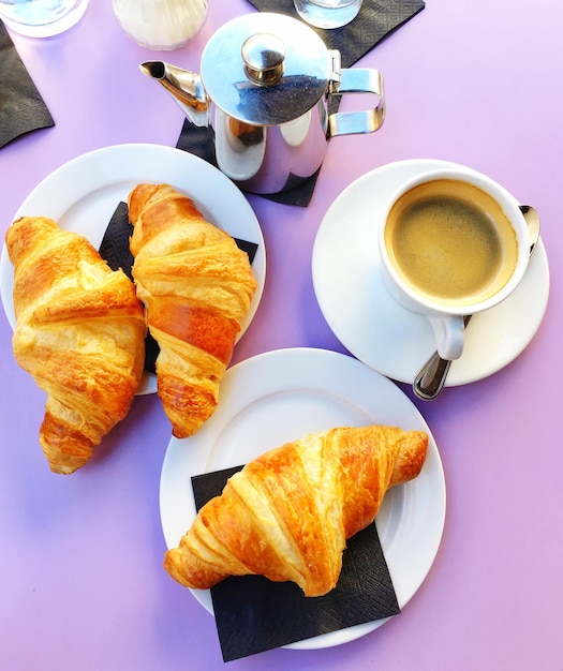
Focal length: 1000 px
<question>For this image, determine the depth of the silver coffee pot. Answer in a sentence.</question>
<answer>The silver coffee pot sits about 57.2 cm away.</answer>
<question>Is the camera closer to the croissant seen at <297, 509> than to the spot at pixel <429, 71>?</question>
<answer>Yes.</answer>
<question>What's the range from the camera to the white ceramic plate seen at <293, 415>? Answer in a sentence.</question>
<answer>The camera is 64.1 cm from the white ceramic plate seen at <293, 415>.</answer>
<question>Estimate how far the spot at pixel <68, 444> lies from the white ceramic plate seen at <293, 415> in the physical scene. Tell me briefly.</question>
<answer>Around 14.2 cm.</answer>
<question>distance from camera to the metal teaspoon? Answer in a sentence.</question>
<answer>The depth is 60.4 cm.</answer>
